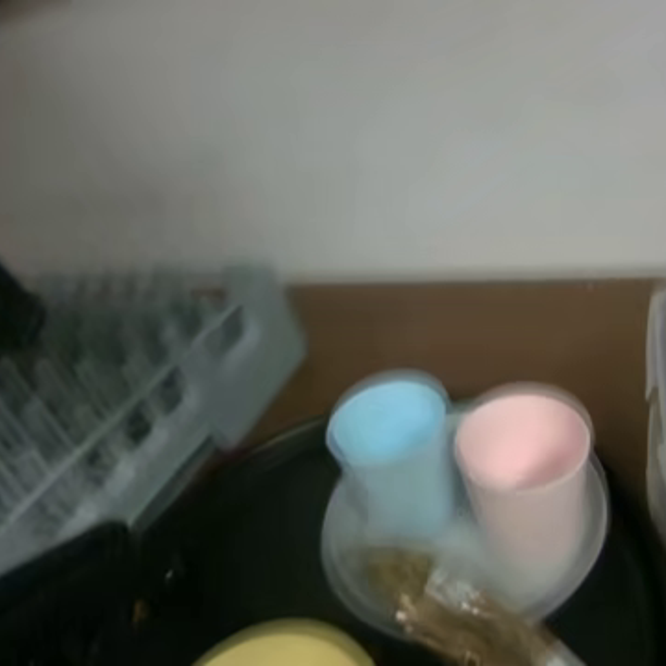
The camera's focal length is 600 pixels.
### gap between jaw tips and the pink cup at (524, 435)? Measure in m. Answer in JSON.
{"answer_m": 0.282}

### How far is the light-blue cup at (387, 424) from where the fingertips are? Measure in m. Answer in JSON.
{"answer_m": 0.306}

